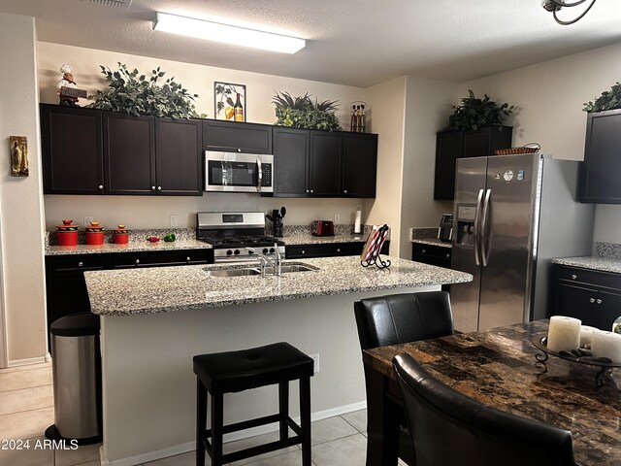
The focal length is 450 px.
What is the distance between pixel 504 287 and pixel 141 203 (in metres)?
3.54

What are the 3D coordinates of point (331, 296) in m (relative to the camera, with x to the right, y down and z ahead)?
(0.13, 0.40, 2.79)

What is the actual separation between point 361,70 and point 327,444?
3.69m

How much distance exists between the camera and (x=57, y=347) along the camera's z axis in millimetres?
2445

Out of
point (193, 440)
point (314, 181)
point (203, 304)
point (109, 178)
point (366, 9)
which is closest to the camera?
point (203, 304)

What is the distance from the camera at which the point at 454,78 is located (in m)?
4.96

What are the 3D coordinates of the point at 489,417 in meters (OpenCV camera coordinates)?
(0.33, 0.34, 0.83)

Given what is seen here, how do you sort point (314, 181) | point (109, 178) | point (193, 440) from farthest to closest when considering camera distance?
point (314, 181)
point (109, 178)
point (193, 440)

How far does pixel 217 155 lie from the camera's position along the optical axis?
14.7ft

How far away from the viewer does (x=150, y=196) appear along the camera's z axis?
14.8 feet

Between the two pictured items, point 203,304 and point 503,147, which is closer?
point 203,304

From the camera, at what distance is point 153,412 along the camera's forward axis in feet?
7.61

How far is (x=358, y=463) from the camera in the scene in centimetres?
233

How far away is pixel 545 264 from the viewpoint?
372 cm

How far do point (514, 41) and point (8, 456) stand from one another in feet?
14.9

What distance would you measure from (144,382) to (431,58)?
3.71 metres

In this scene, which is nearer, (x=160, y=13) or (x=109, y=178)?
(x=160, y=13)

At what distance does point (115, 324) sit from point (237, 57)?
310 centimetres

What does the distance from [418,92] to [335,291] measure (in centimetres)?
337

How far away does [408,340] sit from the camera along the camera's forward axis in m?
1.91

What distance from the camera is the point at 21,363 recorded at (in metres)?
3.62

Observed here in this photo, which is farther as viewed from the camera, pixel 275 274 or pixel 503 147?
pixel 503 147

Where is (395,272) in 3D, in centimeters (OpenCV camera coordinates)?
(55, 25, 291)
